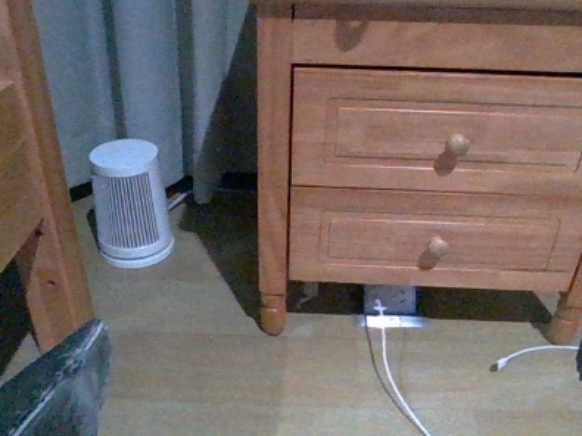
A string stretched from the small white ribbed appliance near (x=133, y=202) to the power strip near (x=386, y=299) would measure 44 centimetres.
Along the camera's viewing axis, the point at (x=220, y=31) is 96 centimetres out.
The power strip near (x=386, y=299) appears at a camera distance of 90 centimetres.
